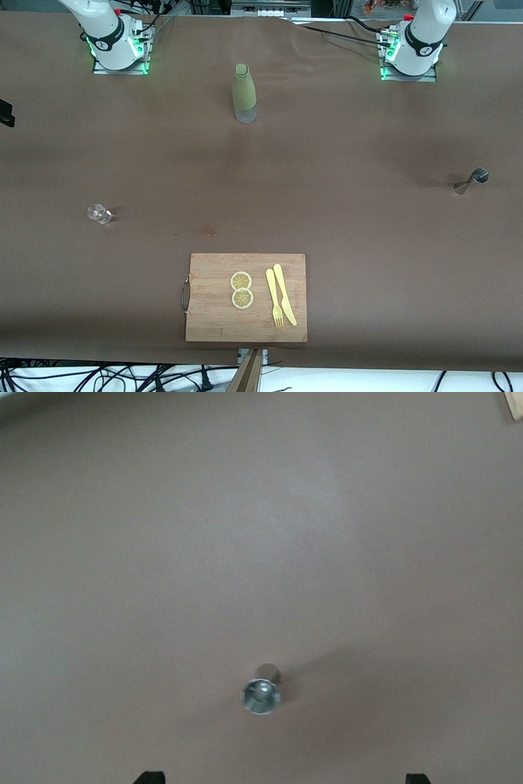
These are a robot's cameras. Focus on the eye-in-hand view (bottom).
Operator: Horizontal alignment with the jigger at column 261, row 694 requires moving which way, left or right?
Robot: left
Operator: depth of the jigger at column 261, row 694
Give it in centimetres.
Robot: 54.1
